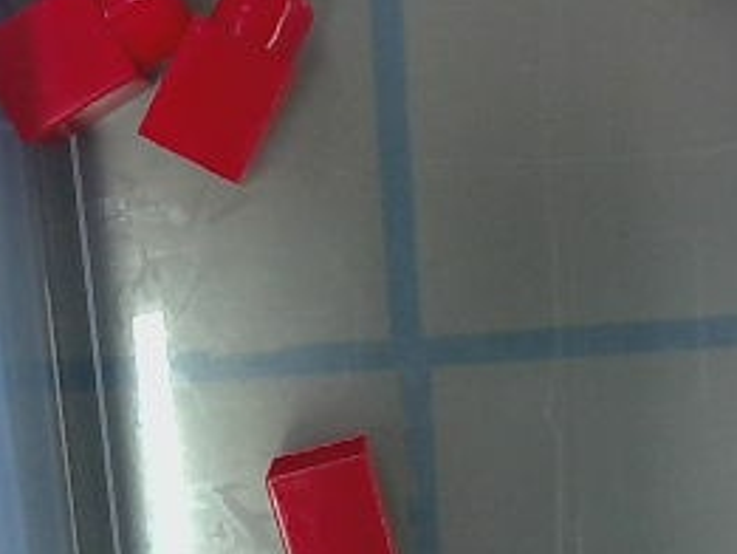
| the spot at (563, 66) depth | 40.3 centimetres |
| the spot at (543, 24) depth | 40.2 centimetres |
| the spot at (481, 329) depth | 40.9 centimetres |
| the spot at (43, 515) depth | 39.3 centimetres |
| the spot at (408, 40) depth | 40.1 centimetres |
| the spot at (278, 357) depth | 40.7 centimetres |
